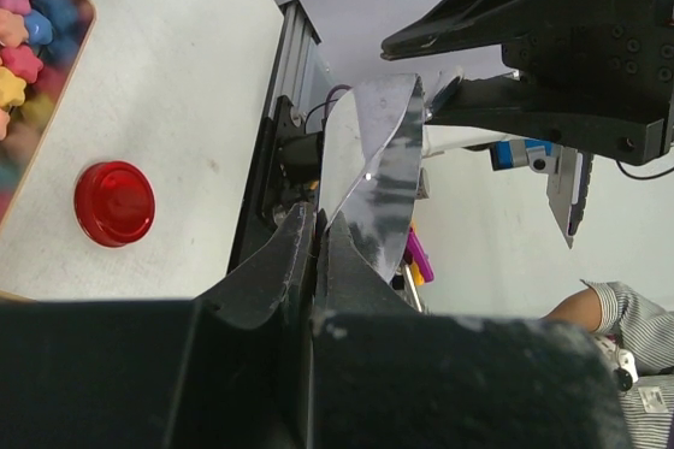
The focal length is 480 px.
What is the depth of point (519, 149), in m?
0.925
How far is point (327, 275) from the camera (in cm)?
8.9
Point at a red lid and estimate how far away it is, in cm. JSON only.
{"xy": [113, 193], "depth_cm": 34.1}
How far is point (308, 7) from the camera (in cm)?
78.2
